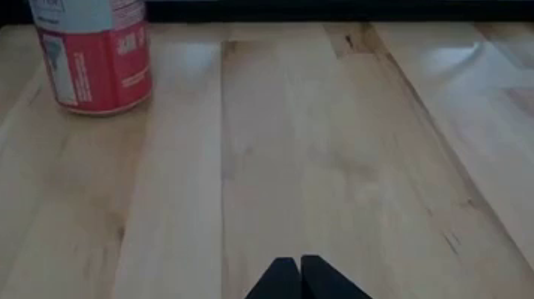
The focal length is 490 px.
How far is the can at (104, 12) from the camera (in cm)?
27.8
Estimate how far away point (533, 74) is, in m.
0.369
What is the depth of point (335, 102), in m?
0.333
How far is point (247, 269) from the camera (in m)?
0.216
